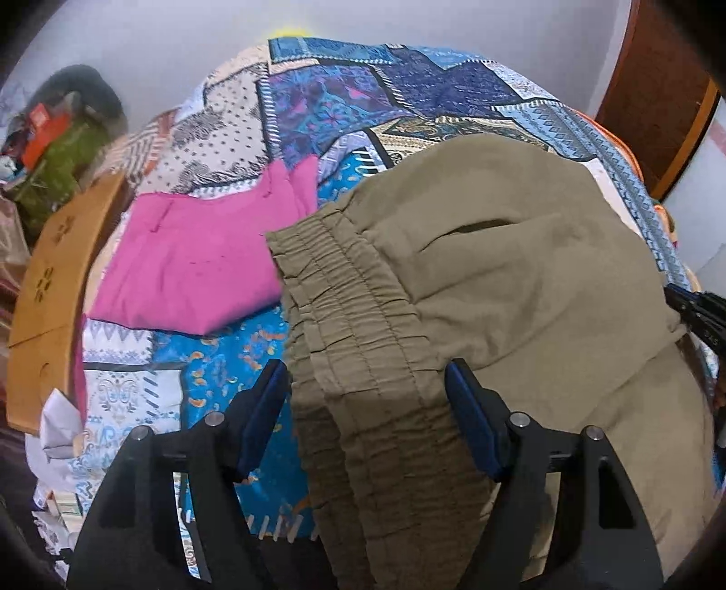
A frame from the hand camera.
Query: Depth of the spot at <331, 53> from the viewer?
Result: Roughly 15.1in from the viewpoint.
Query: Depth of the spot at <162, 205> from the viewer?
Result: Roughly 10.2in from the viewpoint.
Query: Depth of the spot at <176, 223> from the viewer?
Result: Roughly 9.8in from the viewpoint.
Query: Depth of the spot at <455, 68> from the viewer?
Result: Roughly 14.4in from the viewpoint.
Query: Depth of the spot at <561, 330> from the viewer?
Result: Roughly 4.3in from the viewpoint.
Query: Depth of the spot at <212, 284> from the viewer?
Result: Roughly 8.4in from the viewpoint.
